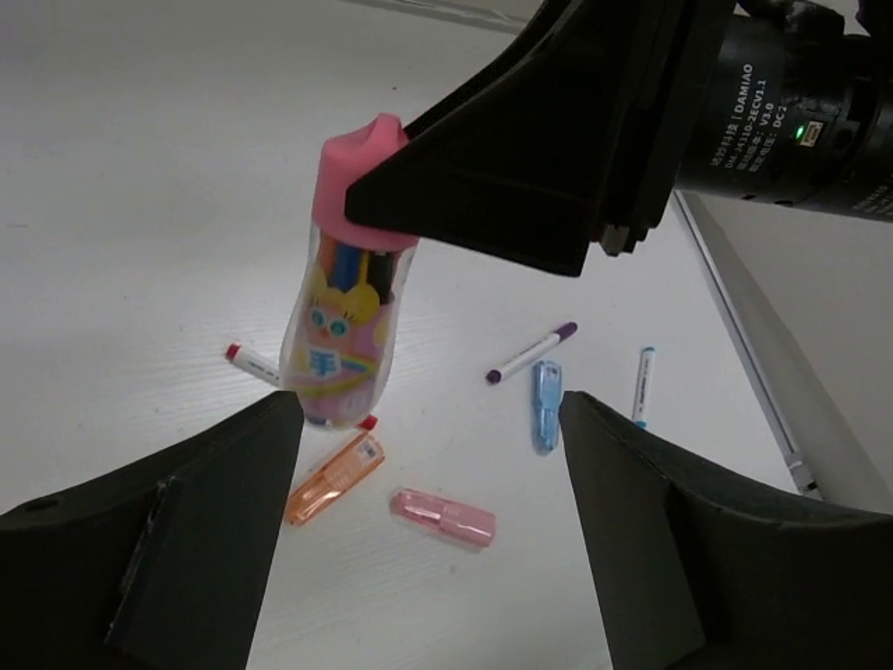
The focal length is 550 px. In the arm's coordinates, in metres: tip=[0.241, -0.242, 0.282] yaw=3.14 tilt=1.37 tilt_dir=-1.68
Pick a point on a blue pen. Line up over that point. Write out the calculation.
Blue pen: at (547, 370)
Where the gripper would land: (263, 525)
Gap right in the picture ≈ 0.236 m
Gap up in the picture ≈ 0.151 m
Picture right, in the arm's axes = (cos(yaw), sin(yaw)) = (cos(3.14), sin(3.14)) = (-1.000, 0.002)
Picture up, in the arm's axes = (-sin(yaw), cos(yaw)) = (-0.002, -1.000)
Move = gap right · picture right + gap up · picture up = 0.236 · (-1.000, 0.002) + 0.151 · (-0.002, -1.000) = (-0.236, -0.151) m
New position = tip + move = (0.241, -0.242) + (-0.236, -0.151) = (0.005, -0.393) m
Length of the move = √((-0.236)² + (-0.151)²) = 0.280 m
Lined up before the move (within 0.02 m)? 0.280 ≥ 0.02, so no
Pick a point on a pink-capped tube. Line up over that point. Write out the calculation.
Pink-capped tube: at (463, 522)
Where the gripper would land: (263, 525)
Gap right in the picture ≈ 0.148 m
Gap up in the picture ≈ 0.009 m
Picture right, in the arm's axes = (cos(yaw), sin(yaw)) = (cos(3.14), sin(3.14)) = (-1.000, 0.002)
Picture up, in the arm's axes = (-sin(yaw), cos(yaw)) = (-0.002, -1.000)
Move = gap right · picture right + gap up · picture up = 0.148 · (-1.000, 0.002) + 0.009 · (-0.002, -1.000) = (-0.148, -0.009) m
New position = tip + move = (0.241, -0.242) + (-0.148, -0.009) = (0.093, -0.251) m
Length of the move = √((-0.148)² + (-0.009)²) = 0.148 m
Lined up before the move (within 0.02 m)? 0.148 ≥ 0.02, so no
